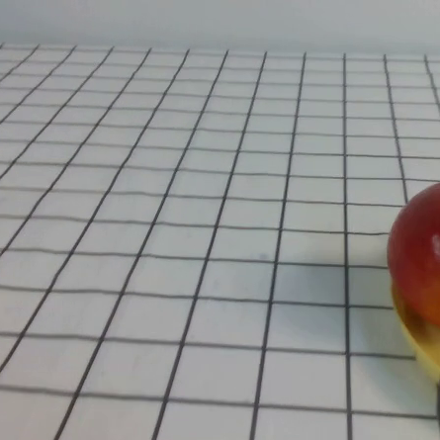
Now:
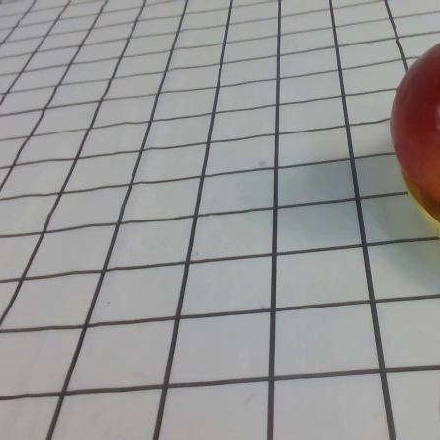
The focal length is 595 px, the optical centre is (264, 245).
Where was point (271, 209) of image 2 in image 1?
[266, 302]
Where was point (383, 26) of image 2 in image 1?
[388, 143]
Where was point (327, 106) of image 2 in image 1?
[330, 210]
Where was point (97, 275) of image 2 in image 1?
[94, 343]
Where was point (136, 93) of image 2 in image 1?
[156, 165]
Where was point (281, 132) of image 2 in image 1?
[284, 229]
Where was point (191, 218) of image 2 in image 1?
[191, 299]
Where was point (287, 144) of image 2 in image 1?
[288, 241]
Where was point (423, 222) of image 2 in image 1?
[403, 340]
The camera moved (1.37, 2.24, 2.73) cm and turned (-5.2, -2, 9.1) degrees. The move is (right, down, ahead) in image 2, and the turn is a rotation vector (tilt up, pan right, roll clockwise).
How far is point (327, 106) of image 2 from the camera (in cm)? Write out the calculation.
Same point in image 1: (330, 210)
Lens distortion: small
Without the rotation = (330, 210) rotated by (5.2, 2, -9.1) degrees = (341, 143)
Disparity in y = 143 - 106 = 37 px
Pixels from centre = 143 - 245 = -102 px
Depth = (focal length * move down - pixels from centre * move ahead) / disparity = (595 * 2.24 - (-102) * 2.73) / 37 = (1332.8 - (-278.46)) / 37 = 1611.26 / 37 = 43.5 cm
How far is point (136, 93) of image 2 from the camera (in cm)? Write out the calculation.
Same point in image 1: (156, 165)
Lens distortion: small
Without the rotation = (156, 165) rotated by (5.2, 2, -9.1) degrees = (160, 127)
Disparity in y = 127 - 93 = 34 px
Pixels from centre = 127 - 245 = -118 px
Depth = (focal length * move down - pixels from centre * move ahead) / disparity = (595 * 2.24 - (-118) * 2.73) / 34 = (1332.8 - (-322.14)) / 34 = 1654.94 / 34 = 48.7 cm
